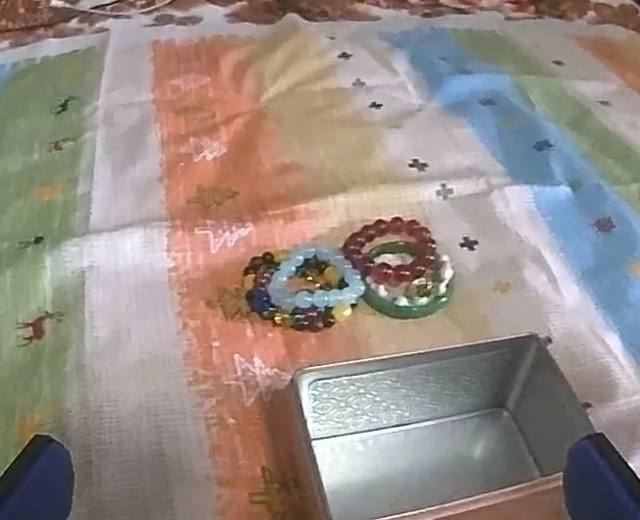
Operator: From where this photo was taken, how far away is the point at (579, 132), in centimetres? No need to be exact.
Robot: ~64 cm
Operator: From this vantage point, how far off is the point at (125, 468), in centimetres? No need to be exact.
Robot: ~31 cm
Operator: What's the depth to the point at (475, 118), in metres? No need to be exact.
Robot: ~0.62 m
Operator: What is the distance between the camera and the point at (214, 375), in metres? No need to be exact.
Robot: ~0.37 m
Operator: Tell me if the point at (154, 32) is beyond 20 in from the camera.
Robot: yes
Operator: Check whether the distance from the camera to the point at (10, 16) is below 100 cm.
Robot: yes
